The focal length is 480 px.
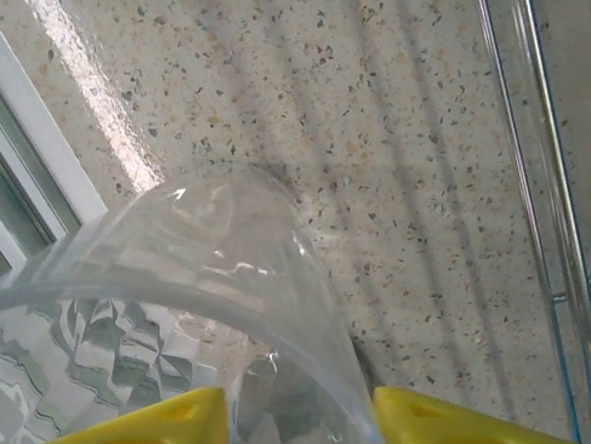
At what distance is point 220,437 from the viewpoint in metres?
0.082

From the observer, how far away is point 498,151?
19.3 centimetres

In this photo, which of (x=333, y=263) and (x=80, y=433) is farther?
(x=333, y=263)

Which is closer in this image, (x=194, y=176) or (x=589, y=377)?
(x=194, y=176)

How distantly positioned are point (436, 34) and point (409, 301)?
112 millimetres

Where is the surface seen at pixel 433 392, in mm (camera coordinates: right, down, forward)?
(68, 83, 230)

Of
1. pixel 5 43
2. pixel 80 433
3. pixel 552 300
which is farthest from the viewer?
pixel 552 300

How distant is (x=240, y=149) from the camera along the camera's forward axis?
0.631 ft

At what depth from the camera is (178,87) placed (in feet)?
0.606

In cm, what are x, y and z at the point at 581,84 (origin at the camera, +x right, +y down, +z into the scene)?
(11.2, -5.4, 18.6)

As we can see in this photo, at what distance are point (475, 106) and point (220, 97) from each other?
10.0cm

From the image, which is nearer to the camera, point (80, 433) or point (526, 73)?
point (80, 433)

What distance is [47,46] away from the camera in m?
0.179

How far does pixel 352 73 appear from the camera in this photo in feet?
0.602

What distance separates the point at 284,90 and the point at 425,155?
0.205 ft

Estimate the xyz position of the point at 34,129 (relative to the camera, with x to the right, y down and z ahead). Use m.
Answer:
(-0.104, -0.037, 0.188)

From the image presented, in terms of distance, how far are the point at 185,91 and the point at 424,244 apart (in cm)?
11.7

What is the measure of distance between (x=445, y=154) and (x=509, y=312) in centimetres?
8.1

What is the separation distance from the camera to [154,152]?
0.631 feet

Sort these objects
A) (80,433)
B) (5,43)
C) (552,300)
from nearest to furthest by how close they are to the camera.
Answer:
1. (80,433)
2. (5,43)
3. (552,300)

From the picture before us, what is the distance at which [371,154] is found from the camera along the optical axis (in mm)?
193

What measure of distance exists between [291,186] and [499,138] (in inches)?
3.37

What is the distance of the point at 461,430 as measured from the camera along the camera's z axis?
0.230 ft
